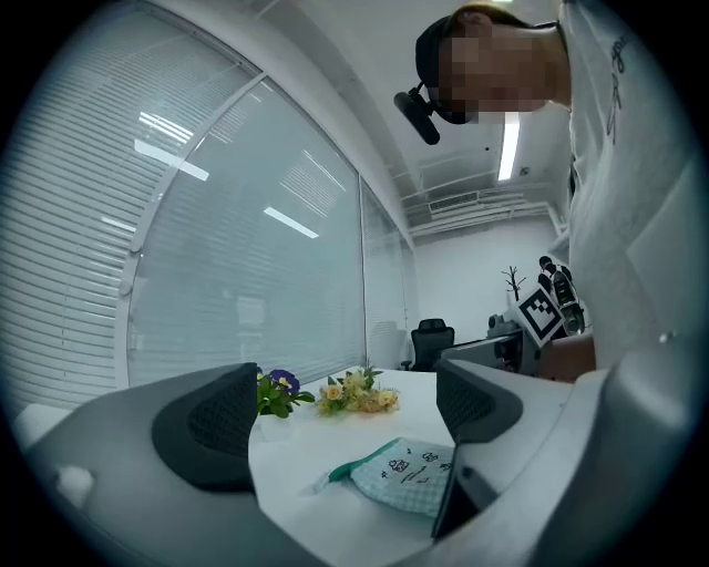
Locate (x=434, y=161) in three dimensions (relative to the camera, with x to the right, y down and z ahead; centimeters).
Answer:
(127.3, -190.6, 215.4)

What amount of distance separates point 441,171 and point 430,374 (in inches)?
119.78

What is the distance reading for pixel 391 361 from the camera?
1409 millimetres

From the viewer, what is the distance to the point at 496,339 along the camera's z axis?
0.563 ft

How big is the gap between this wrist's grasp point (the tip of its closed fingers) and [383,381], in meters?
0.633

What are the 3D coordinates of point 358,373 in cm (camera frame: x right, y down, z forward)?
(1.1, 23.6, 39.3)

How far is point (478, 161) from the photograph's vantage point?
1.989 m

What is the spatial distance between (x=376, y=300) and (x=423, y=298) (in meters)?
2.057

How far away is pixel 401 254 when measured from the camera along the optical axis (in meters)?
2.256

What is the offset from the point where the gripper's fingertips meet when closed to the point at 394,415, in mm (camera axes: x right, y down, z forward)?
(94, 286, 237)

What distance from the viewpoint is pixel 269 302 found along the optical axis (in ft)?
1.789

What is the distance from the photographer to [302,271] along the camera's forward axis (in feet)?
2.306

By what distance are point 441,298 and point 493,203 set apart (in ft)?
6.563

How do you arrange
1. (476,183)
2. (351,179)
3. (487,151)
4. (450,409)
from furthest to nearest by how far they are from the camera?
(476,183)
(487,151)
(351,179)
(450,409)

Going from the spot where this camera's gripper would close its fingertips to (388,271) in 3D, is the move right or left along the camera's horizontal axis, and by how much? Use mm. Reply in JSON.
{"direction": "right", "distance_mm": 331}

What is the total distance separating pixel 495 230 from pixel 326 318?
3628 millimetres

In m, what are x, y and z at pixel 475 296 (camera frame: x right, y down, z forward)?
(2.163, 0.266, 2.587)

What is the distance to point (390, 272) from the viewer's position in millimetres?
1690

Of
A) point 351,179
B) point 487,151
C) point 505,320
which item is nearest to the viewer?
point 505,320

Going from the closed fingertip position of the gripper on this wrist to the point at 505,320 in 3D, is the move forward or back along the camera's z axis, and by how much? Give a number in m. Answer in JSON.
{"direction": "forward", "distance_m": 0.084}

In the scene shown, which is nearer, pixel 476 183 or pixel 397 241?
pixel 397 241

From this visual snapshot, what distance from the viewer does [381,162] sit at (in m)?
2.222

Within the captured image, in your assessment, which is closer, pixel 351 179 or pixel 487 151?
pixel 351 179

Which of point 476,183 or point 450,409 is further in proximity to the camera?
point 476,183

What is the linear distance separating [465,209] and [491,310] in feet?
5.960

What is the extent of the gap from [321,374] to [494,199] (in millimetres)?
3627

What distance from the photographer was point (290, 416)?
1.095 feet
